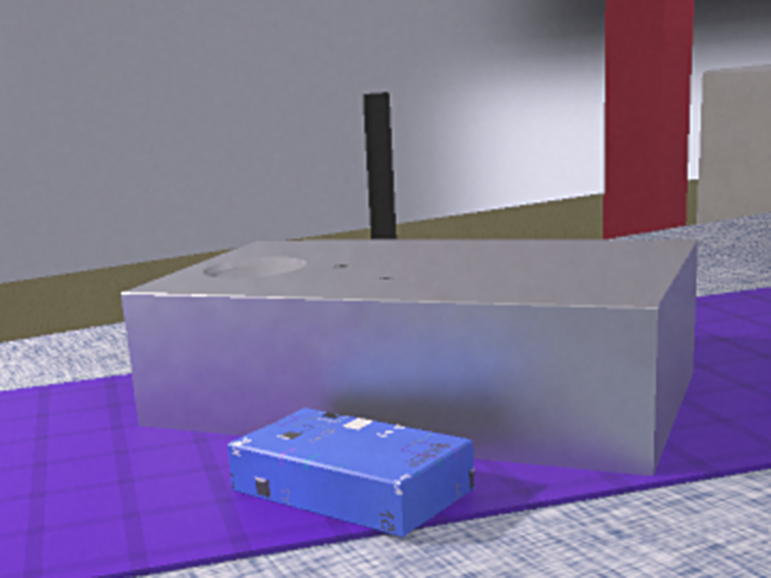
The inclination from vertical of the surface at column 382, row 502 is 0 degrees.
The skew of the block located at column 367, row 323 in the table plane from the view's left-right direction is 21 degrees.
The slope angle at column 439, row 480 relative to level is 90 degrees.
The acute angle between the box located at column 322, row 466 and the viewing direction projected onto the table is 54 degrees.
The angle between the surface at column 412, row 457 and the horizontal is 0 degrees.
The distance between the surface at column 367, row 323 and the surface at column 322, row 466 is 7.2 cm.
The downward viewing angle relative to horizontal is 12 degrees.
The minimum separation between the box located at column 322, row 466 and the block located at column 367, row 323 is 1.1 cm.
